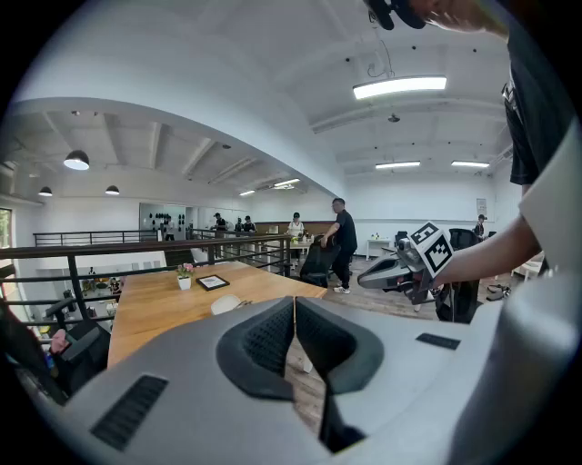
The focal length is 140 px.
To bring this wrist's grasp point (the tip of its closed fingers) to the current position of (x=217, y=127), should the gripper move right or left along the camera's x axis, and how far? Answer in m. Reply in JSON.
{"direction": "left", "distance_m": 0.788}

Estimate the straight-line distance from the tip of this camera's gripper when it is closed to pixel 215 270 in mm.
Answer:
1157

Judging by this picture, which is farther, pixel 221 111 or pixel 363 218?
pixel 363 218

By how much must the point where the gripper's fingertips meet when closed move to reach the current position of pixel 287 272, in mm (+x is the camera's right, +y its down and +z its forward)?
(-62, 557, 1895)

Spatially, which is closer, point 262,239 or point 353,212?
point 262,239

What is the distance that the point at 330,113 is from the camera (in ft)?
7.525

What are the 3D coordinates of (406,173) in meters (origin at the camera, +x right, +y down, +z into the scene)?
(4.000, -2.014, 3.771)

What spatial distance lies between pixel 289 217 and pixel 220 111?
15.495ft

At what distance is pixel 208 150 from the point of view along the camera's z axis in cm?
344.7

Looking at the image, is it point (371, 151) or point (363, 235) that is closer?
point (371, 151)

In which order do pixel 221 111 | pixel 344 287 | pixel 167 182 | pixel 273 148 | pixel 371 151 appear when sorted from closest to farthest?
pixel 221 111, pixel 273 148, pixel 344 287, pixel 371 151, pixel 167 182

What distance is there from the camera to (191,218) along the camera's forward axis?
5085mm

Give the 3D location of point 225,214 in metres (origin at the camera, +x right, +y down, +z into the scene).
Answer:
(-2.786, -0.708, 5.504)

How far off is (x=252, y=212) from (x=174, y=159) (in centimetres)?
379.8

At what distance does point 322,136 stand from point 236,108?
244.9 cm

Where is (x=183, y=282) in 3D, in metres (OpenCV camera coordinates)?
(-0.612, 0.293, 0.633)

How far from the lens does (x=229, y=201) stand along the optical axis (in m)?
5.955

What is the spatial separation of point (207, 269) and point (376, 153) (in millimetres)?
4849

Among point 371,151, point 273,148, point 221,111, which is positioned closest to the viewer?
point 221,111

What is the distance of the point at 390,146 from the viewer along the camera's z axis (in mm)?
2982

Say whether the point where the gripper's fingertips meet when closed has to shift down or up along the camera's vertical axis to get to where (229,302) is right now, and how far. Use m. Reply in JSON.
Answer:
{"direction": "down", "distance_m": 0.262}

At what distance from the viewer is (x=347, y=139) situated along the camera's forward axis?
10.036 feet

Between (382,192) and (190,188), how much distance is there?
7505 mm

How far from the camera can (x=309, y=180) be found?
2790 mm

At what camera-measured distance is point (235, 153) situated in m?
3.822

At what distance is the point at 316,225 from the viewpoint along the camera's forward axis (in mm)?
5291

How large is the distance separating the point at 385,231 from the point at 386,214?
22.56 inches
